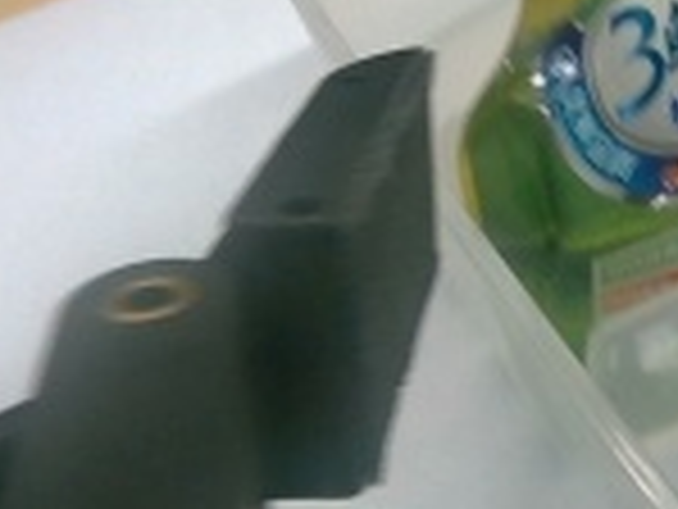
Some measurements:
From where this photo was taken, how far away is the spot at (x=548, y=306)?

0.15 metres

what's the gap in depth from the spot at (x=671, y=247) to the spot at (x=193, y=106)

0.17 metres

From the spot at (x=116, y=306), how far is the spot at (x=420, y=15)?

0.20 metres

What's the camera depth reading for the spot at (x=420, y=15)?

0.26 metres

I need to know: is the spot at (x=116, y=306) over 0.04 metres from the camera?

yes

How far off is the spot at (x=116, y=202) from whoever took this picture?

0.29 metres

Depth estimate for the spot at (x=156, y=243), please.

0.28 metres

